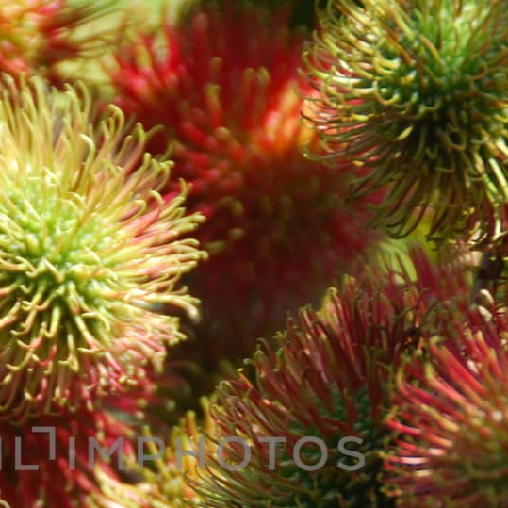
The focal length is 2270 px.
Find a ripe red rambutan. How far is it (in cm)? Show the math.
Pixel: (246, 165)
Edge pixels: (201, 2), (285, 319)
Size in pixels = sqrt((285 - 201)^2 + (319 - 2)^2) = 328 px
Actual size: about 5.4 cm
Distance from the camera = focal length * actual size / size in pixels = 2270 * 5.4 / 328 = 37.4 cm
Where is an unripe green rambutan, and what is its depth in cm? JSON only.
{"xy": [317, 489], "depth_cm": 32.0}
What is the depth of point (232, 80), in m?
0.372
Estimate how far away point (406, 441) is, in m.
0.305
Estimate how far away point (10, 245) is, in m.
0.338
